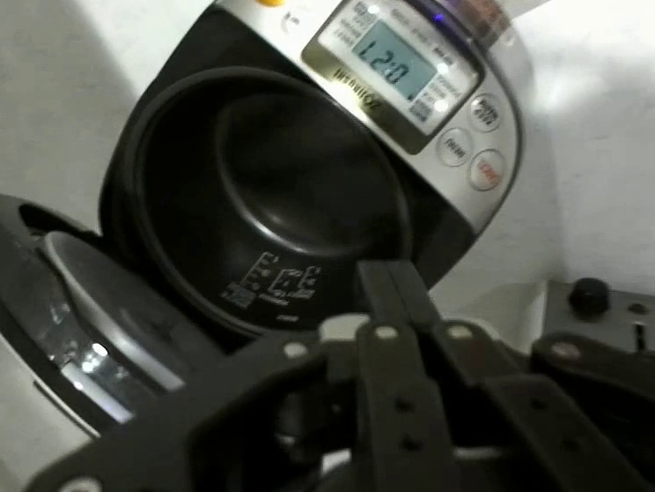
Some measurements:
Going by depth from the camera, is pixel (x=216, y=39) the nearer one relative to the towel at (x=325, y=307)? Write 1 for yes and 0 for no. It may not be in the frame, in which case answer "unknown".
unknown
